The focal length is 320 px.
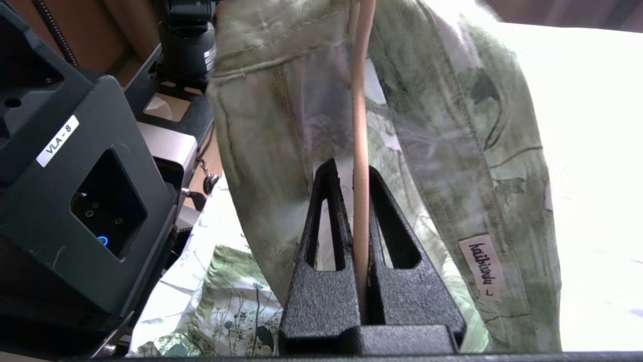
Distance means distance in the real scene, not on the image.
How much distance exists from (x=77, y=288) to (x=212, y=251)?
0.447 feet

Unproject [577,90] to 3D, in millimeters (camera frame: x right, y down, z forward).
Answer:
(439, -158, 556)

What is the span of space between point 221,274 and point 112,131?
0.17 metres

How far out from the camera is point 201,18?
1.395 ft

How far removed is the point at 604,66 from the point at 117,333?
870 mm

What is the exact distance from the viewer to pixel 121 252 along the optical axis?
0.37 meters

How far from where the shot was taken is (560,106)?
53.9 cm

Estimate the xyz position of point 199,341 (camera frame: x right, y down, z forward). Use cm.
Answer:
(-12.4, 16.0, 32.5)

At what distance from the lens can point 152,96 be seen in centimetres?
55.1

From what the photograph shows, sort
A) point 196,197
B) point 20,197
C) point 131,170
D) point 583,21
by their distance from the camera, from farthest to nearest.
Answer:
point 583,21, point 196,197, point 131,170, point 20,197

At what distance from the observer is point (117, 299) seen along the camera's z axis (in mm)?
367

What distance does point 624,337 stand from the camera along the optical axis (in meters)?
0.32

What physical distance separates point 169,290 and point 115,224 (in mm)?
102

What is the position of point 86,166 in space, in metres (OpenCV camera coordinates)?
(-0.177, -0.012, 0.240)

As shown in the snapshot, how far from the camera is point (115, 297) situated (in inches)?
14.27

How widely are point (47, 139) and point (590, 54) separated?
2.675 ft

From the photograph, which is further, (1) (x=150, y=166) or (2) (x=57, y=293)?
(1) (x=150, y=166)

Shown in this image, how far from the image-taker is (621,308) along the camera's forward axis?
33.7 centimetres

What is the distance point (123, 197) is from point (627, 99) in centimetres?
76.0

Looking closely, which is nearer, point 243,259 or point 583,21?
point 243,259

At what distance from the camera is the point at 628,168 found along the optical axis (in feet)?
1.47

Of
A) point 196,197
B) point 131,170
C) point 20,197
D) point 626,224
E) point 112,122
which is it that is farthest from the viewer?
point 196,197

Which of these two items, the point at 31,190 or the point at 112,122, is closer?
the point at 31,190
